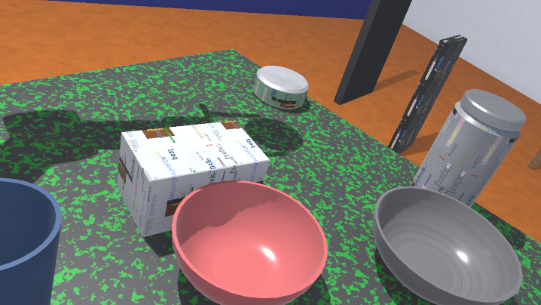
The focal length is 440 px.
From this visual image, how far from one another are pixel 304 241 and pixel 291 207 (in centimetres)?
3.5

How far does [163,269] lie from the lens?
0.38m

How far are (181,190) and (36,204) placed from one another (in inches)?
5.31

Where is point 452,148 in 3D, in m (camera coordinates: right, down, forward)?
(0.213, -0.005, 0.504)

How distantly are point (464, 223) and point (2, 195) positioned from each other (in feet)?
1.46

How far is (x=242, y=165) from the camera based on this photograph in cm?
41.7

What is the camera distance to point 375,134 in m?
2.22

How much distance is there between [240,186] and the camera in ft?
1.38

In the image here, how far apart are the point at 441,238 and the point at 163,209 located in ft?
1.02

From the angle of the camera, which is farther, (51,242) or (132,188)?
(132,188)

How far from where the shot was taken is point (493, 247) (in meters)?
0.46

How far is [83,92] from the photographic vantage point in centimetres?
57.1

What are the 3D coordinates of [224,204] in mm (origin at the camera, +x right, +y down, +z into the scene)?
(-44, 50, 421)

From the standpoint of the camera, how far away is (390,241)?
0.47 metres

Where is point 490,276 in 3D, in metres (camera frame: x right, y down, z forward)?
(0.229, 0.129, 0.445)

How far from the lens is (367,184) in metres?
0.56

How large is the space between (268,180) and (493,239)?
258mm

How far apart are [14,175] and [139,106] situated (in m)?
0.19

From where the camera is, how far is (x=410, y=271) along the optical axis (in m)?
0.38
